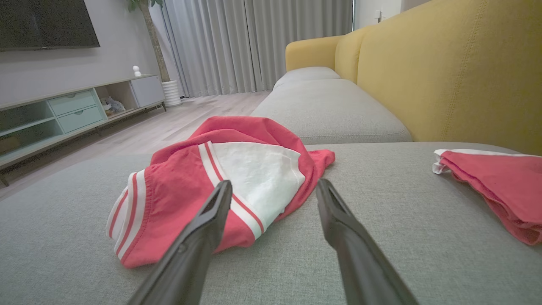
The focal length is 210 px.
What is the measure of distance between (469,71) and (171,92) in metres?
3.41

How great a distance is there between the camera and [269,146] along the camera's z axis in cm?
26.3

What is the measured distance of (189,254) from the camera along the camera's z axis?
0.07m

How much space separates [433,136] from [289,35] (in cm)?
328.5

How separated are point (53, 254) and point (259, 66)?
3681 mm

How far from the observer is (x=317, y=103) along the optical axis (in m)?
0.80

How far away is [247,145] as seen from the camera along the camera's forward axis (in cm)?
24.9

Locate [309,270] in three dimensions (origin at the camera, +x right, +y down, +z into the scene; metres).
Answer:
(0.035, 0.093, 0.190)

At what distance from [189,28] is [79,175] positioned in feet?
12.50

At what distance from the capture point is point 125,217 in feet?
0.68

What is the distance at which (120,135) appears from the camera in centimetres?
209.1

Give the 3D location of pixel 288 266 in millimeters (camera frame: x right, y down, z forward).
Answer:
(16, 91, 195)

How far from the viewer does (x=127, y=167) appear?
1.449ft

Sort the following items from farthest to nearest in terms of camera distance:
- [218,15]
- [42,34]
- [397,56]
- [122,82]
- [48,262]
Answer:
[218,15]
[122,82]
[42,34]
[397,56]
[48,262]

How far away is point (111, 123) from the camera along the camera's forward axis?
2.53 metres

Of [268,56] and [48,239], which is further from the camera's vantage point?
[268,56]

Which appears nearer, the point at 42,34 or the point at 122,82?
the point at 42,34

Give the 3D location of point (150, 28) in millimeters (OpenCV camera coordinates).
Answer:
(-1648, -1925, 2774)

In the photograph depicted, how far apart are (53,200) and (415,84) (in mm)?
918

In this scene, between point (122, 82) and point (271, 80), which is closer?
point (122, 82)

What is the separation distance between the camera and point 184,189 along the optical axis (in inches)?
8.54

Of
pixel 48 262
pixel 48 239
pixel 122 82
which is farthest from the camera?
pixel 122 82

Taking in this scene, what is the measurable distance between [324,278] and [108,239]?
0.841 ft
